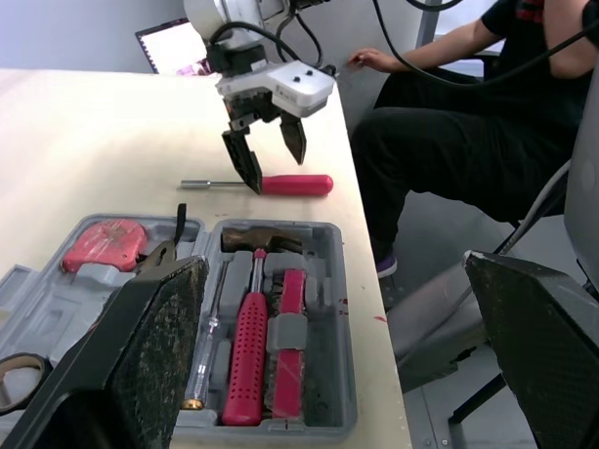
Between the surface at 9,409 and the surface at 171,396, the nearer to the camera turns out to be the surface at 171,396.
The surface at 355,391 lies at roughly 9.3 inches from the camera.
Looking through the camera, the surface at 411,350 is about 17.2 inches away.
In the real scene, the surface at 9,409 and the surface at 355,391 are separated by 8.1 inches, point to point.
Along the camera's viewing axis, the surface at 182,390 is 3.2 inches out.
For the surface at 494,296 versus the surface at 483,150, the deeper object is the surface at 483,150.
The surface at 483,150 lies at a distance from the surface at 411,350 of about 23.5 inches.
